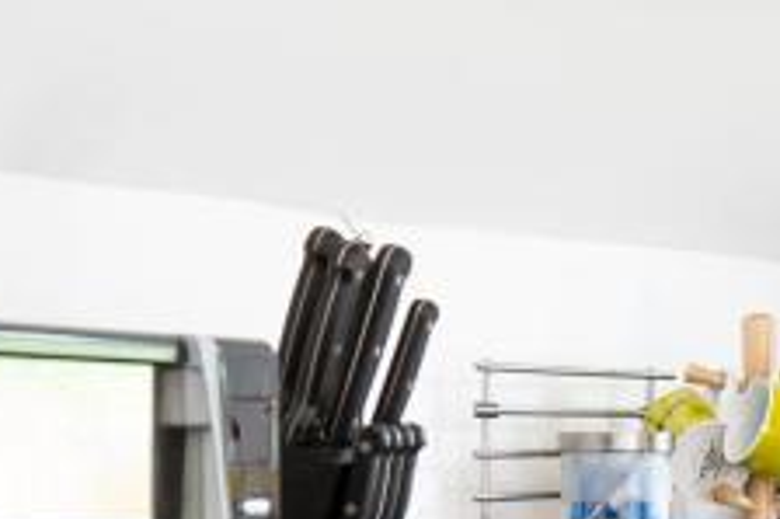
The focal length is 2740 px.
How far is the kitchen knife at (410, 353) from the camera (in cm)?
157.2
